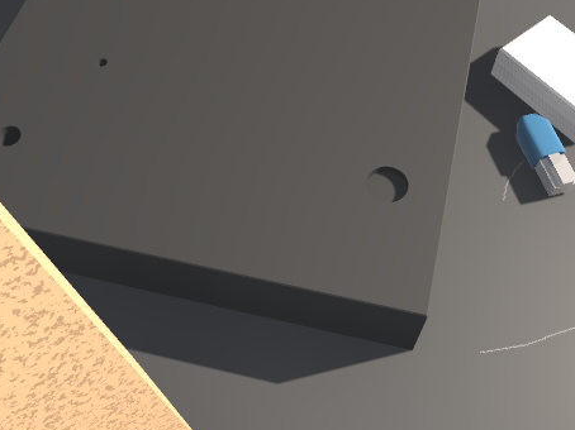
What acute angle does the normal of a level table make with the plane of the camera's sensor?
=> roughly 60 deg
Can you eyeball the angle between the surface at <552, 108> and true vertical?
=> roughly 0 deg
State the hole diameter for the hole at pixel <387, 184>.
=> roughly 16 mm
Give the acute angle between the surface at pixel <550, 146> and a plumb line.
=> roughly 89 deg
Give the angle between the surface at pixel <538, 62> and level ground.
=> roughly 0 deg
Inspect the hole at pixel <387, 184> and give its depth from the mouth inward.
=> roughly 3 mm
